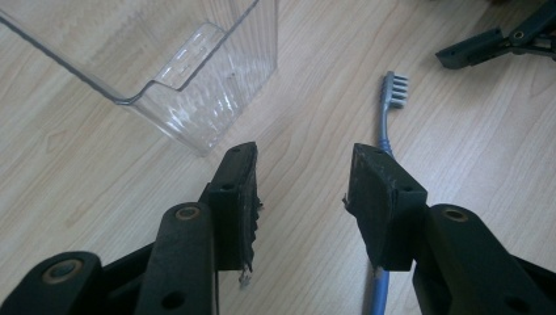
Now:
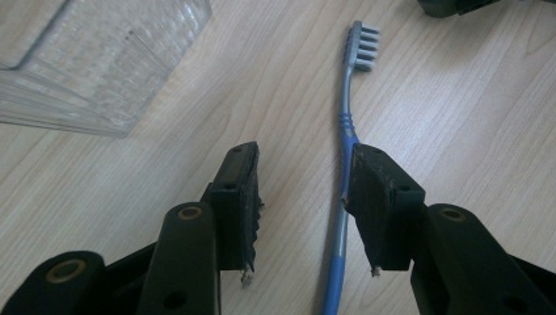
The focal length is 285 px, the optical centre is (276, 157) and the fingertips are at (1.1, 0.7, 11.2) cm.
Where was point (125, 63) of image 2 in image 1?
[208, 100]
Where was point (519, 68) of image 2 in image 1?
[527, 107]
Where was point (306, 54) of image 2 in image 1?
[350, 95]
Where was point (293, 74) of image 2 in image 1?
[340, 110]
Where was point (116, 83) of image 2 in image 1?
[202, 114]
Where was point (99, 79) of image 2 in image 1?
[189, 111]
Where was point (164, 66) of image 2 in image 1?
[239, 103]
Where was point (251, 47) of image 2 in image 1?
[306, 90]
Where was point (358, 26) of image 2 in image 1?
[391, 75]
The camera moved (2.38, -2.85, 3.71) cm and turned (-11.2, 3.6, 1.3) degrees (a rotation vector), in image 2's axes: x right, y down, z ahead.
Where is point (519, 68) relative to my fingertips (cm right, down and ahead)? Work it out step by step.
Same point in image 1: (527, 107)
Lens distortion: small
Without the rotation = (527, 107) rotated by (11.2, -3.6, -1.3) degrees = (508, 45)
Disparity in y = 45 - 68 = -23 px
Pixels from centre = 45 - 157 = -112 px
Depth = (focal length * move down - pixels from centre * move ahead) / disparity = (285 * (-2.85) - (-112) * 3.71) / (-23) = (-812.25 - (-415.52)) / (-23) = -396.73 / (-23) = 17.2 cm
Right of the camera ≈ 14.9 cm
Down from the camera ≈ -5.4 cm
From the fingertips = (right, down, depth) - fingertips = (14.9, -5.4, 17.2) - (1.1, 0.7, 11.2) = (13.8, -6.1, 6.0) cm
Between the fingers? no
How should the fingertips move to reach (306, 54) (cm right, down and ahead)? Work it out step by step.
Same point in image 1: (350, 95)
Lens distortion: small
Without the rotation = (350, 95) rotated by (11.2, -3.6, -1.3) degrees = (333, 33)
Disparity in x = 333 - 306 = 27 px
Pixels from centre = 333 - 276 = 57 px
Depth = (focal length * move right - pixels from centre * move ahead) / disparity = (285 * 2.38 - 57 * 3.71) / 27 = (678.3 - 211.47) / 27 = 466.83 / 27 = 17.3 cm
Right of the camera = (x - centre x) * depth / focal length = (306 - 276) * 17.3 / 285 = 1.8 cm
Down from the camera = (y - centre y) * depth / focal length = (54 - 157) * 17.3 / 285 = -6.3 cm
From the fingertips = (right, down, depth) - fingertips = (1.8, -6.3, 17.3) - (1.1, 0.7, 11.2) = (0.7, -7.0, 6.1) cm
Between the fingers? no
